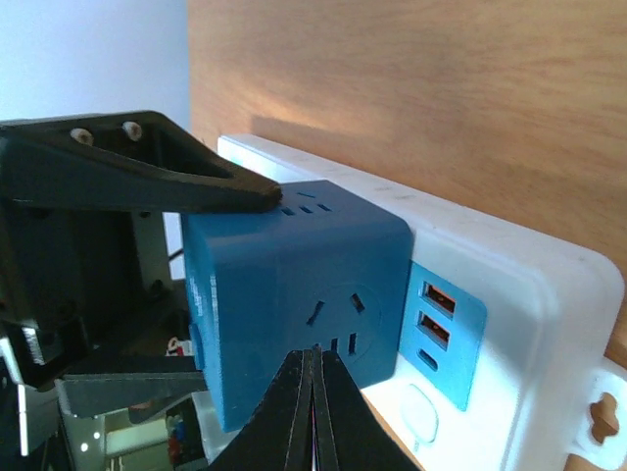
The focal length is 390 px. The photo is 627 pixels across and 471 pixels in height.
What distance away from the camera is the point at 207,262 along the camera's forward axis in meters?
0.095

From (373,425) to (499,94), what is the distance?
4.15 inches

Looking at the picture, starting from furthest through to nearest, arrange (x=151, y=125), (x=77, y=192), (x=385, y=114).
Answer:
(x=385, y=114), (x=151, y=125), (x=77, y=192)

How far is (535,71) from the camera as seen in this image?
107mm

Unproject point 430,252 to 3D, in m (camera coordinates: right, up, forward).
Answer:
(0.033, -0.006, 0.108)

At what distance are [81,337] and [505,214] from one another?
17.1cm

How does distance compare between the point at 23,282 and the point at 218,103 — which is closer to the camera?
the point at 23,282

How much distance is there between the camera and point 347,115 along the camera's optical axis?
7.82 inches

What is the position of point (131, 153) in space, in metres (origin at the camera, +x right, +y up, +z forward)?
(-0.067, 0.030, 0.143)

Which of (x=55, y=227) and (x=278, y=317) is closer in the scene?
(x=278, y=317)

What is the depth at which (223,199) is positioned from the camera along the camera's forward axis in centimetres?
11.3

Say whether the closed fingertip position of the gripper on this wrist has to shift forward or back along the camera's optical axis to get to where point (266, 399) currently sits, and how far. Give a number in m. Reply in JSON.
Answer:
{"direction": "back", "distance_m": 0.029}

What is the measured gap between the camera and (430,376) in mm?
113

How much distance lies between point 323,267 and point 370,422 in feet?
0.162

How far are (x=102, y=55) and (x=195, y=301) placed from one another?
64.9cm

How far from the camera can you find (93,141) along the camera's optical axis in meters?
0.129

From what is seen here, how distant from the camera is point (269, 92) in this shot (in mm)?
296

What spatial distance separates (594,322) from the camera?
0.086 meters

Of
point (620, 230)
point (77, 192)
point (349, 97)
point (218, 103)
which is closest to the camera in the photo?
point (620, 230)

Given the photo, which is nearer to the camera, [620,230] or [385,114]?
[620,230]

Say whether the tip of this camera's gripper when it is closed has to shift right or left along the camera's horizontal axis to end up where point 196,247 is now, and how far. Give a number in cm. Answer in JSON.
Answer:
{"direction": "left", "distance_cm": 3.3}

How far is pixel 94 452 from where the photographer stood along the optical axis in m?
3.454

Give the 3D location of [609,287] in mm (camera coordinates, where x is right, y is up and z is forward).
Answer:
(69, -13, 88)

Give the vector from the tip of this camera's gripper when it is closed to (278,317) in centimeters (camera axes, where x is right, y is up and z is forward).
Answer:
(-0.9, 1.1, 0.7)

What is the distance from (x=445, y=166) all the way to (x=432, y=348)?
0.219ft

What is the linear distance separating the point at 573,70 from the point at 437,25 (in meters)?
0.056

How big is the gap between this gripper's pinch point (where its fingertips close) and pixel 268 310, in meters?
0.018
